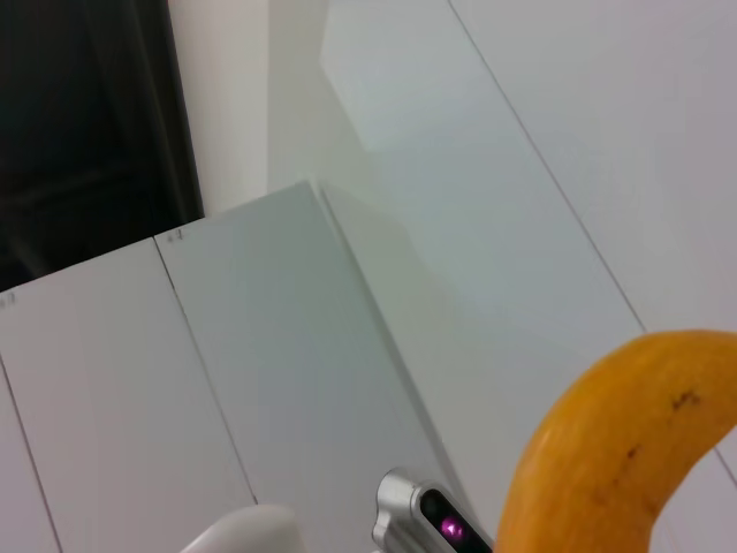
In the depth comparison of pixel [265, 441] and pixel [463, 201], the closer one is pixel [463, 201].
From the lens, pixel [95, 373] is about 1.46 metres away.
The distance from the camera to pixel [382, 169] comes out to 1.04 metres.
Comparing how far pixel [30, 311] and pixel [373, 236] are from the camera, the nearer is pixel [373, 236].
Judging by eye, pixel [119, 211] is 4.33 metres from the camera.
